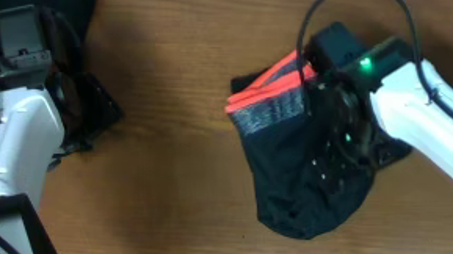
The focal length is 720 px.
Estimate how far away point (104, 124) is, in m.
0.829
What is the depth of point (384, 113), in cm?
65.5
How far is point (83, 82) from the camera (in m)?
0.827
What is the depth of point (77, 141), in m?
0.823
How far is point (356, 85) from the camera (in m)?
0.673
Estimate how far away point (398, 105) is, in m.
0.630
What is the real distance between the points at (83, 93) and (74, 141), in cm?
5.7
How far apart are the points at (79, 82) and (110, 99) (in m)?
0.042
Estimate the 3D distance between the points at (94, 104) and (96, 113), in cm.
1.1
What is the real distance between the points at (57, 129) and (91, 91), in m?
0.208
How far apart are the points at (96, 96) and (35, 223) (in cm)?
37.7
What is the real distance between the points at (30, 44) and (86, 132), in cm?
14.8
